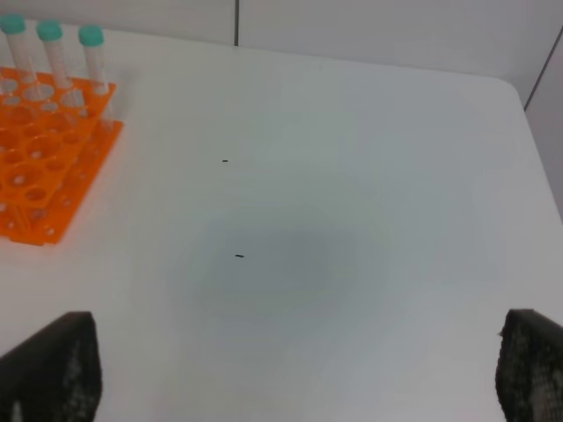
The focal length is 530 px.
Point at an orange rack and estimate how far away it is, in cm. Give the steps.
Pixel: (55, 144)
Edges: (61, 90), (61, 237)
Size in the image = 237 - 90 = 147 px
Physical size: about 14.1 cm
Depth = focal length * physical size / size in the image = 530 * 14.1 / 147 = 50.8 cm
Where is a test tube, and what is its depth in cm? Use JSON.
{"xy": [91, 35], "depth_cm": 48.4}
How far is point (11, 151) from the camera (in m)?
0.458
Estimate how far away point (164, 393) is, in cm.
38.6
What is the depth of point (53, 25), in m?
0.479
